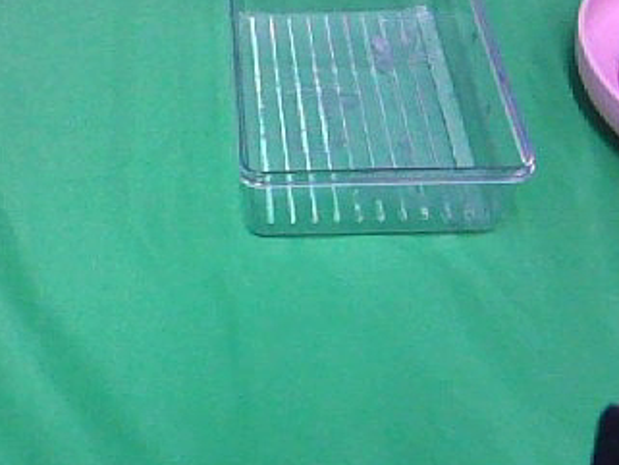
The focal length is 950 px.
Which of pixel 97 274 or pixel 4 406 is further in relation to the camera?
pixel 97 274

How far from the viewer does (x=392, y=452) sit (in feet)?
1.30

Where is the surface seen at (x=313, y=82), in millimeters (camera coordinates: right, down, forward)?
(2, -85, 538)

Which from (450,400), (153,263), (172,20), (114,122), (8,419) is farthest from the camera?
(172,20)

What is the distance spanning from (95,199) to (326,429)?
6.50 inches

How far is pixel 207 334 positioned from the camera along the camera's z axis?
42.5cm

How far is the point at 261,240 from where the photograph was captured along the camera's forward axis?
0.46m

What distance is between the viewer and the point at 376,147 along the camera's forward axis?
0.51 metres

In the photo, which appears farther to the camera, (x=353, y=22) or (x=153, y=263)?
(x=353, y=22)

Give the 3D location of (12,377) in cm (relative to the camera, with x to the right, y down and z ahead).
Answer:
(-12.8, 6.3, 40.0)

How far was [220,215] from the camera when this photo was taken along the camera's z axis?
0.47 meters

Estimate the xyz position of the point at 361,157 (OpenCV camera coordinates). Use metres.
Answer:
(0.027, -0.039, 0.503)

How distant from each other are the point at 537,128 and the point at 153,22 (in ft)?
0.74

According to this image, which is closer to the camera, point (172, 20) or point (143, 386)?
point (143, 386)

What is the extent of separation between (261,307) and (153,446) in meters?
0.08

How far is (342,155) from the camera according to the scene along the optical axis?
0.50 m

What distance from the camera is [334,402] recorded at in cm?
40.9

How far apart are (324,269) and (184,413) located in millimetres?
101

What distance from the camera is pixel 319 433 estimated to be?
0.40m

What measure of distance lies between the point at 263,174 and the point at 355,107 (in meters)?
0.12

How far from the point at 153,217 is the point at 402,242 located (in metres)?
0.12

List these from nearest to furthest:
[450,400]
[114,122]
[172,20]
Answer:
[450,400], [114,122], [172,20]

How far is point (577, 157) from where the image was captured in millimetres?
517
